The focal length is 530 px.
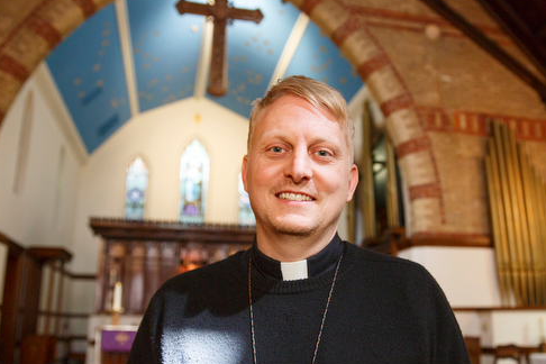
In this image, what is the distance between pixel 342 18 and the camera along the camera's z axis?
793 centimetres

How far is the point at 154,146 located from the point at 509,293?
11358 millimetres

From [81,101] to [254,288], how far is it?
476 inches

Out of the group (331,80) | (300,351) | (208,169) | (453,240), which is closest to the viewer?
(300,351)

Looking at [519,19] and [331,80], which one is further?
[331,80]

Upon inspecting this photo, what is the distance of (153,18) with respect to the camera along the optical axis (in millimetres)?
11146

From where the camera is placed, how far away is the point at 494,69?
8.24 m

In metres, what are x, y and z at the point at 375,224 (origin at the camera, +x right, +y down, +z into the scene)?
(2.02, 0.83, 10.21)

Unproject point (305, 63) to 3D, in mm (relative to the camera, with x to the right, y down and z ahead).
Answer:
(694, -2526, 11332)

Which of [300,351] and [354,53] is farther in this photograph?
[354,53]

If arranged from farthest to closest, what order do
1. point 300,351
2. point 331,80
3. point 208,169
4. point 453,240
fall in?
point 208,169
point 331,80
point 453,240
point 300,351

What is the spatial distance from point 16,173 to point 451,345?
992cm

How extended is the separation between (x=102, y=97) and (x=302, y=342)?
12750 mm

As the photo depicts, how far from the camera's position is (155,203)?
1535 centimetres

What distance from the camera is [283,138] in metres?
1.17

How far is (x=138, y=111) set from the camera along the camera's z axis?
51.5 ft

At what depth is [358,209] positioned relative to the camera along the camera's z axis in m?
11.6

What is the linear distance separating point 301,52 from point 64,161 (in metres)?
6.48

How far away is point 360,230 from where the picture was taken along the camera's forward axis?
38.0 ft

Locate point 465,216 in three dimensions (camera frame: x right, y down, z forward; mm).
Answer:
(2733, 486, 7332)

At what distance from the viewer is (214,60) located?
6814 millimetres

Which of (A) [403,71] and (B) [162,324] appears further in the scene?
(A) [403,71]

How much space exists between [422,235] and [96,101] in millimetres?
8921
